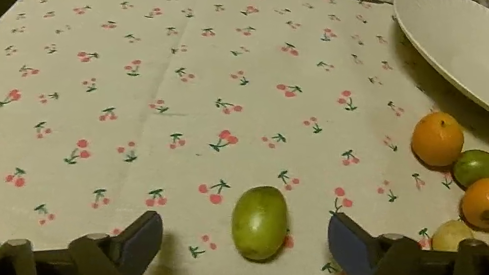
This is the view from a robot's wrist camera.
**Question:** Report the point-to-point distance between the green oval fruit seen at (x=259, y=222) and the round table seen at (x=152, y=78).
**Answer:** 13.2 cm.

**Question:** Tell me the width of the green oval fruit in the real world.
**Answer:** 2.7 cm.

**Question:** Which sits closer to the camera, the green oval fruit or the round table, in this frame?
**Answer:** The green oval fruit.

